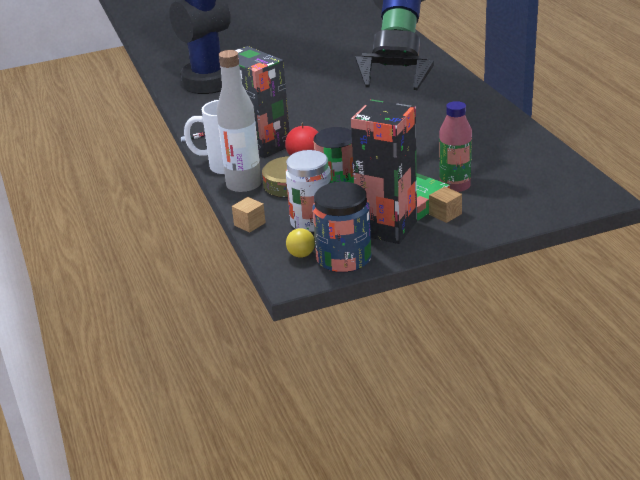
- estimated depth of the bottle @ (237, 128): 1.57 m
- d(the box @ (387, 166), the ball @ (300, 242)): 0.17 m
- nearer the camera, pixel (132, 179) or pixel (407, 182): pixel (407, 182)
- pixel (241, 273) → pixel (229, 121) length: 1.53 m
